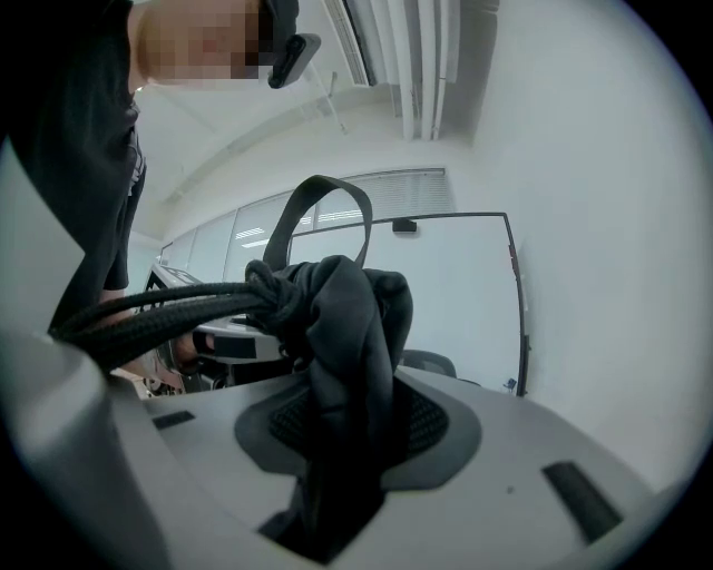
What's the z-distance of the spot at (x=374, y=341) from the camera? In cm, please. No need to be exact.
8 centimetres

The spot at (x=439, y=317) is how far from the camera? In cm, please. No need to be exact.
69 centimetres

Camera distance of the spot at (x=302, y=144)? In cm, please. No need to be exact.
160 centimetres

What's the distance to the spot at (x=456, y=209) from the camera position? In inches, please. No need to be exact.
42 inches

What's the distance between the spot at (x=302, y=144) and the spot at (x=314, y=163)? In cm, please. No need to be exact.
47 centimetres

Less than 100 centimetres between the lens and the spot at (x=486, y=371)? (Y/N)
Y

